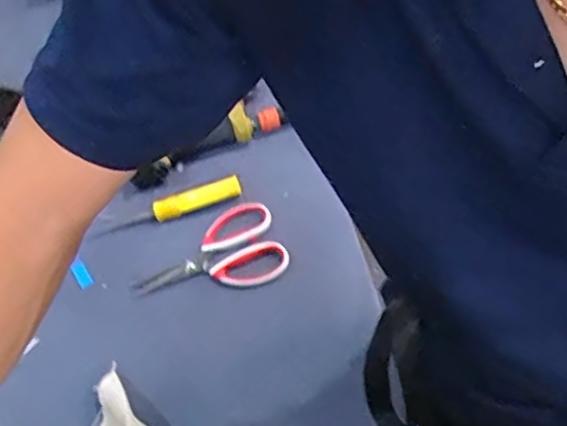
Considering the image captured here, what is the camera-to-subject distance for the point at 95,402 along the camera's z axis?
0.701 meters

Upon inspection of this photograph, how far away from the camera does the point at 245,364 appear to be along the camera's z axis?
28.02 inches

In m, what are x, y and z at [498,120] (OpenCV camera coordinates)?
(0.093, -0.040, 0.265)

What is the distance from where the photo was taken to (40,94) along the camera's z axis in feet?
1.014

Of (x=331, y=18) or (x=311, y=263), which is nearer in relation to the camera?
(x=331, y=18)

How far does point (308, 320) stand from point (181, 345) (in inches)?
5.92

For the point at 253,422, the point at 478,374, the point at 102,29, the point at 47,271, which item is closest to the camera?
the point at 102,29

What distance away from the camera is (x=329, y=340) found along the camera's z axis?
715 millimetres

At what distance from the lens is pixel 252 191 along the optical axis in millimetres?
797

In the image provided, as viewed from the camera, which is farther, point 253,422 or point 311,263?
point 311,263

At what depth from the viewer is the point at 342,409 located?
0.676 m

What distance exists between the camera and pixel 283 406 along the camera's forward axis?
2.232 ft

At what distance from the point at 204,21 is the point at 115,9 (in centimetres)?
4.1

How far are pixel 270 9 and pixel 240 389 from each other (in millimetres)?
516

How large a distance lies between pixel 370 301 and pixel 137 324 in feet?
0.910

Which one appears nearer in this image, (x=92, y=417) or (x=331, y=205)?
(x=92, y=417)

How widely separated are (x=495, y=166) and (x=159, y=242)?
0.553 meters

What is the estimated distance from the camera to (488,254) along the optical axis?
1.111ft

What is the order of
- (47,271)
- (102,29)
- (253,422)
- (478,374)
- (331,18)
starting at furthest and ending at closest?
(253,422) > (478,374) > (47,271) > (102,29) > (331,18)

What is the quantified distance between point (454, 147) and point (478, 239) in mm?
70

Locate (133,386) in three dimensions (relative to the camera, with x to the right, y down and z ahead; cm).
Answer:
(-16.8, 19.4, 70.4)

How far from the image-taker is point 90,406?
27.48 inches

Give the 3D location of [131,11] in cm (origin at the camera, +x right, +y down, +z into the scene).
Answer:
(-6.7, -8.8, 27.6)
